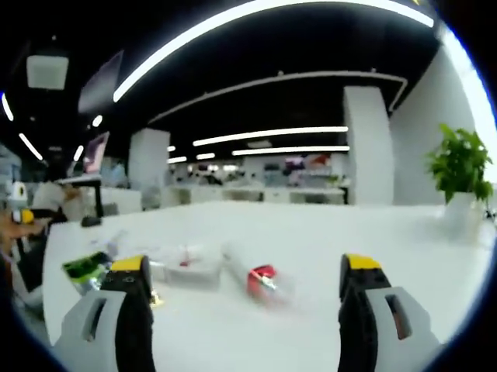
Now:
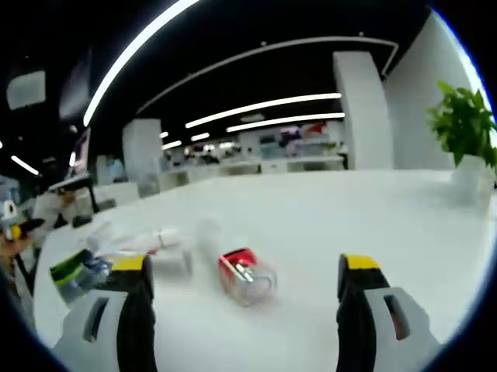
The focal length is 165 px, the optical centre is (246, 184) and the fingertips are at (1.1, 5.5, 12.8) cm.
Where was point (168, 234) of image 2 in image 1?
[194, 250]
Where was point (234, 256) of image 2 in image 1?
[260, 271]
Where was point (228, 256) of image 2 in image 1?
[256, 271]
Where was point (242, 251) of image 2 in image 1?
[266, 267]
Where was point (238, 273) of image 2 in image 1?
[264, 283]
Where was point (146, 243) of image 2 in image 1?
[171, 256]
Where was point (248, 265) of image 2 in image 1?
[272, 277]
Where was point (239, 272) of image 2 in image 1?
[265, 282]
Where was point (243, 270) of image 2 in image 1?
[268, 281]
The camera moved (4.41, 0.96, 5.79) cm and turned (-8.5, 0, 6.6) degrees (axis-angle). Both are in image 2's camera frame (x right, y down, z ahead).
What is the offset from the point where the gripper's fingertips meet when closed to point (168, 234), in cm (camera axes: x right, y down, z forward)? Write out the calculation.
Same point in image 1: (194, 250)
Lens distortion: too large to triangulate
Depth ≈ 24.7 cm
Right of the camera ≈ -13.0 cm
Down from the camera ≈ 8.4 cm
Offset = (right, down, depth) − fingertips = (-13.0, 8.4, 24.7) − (1.1, 5.5, 12.8) = (-14.1, 2.9, 11.9) cm
Would closing now pinch that exact spot? no
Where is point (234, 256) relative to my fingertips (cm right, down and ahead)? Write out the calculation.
Same point in image 1: (260, 271)
Lens distortion: too large to triangulate
Depth ≈ 15.5 cm
Right of the camera ≈ -1.1 cm
Down from the camera ≈ 7.3 cm
Offset = (right, down, depth) − fingertips = (-1.1, 7.3, 15.5) − (1.1, 5.5, 12.8) = (-2.2, 1.8, 2.7) cm
Would closing now pinch that exact spot? no
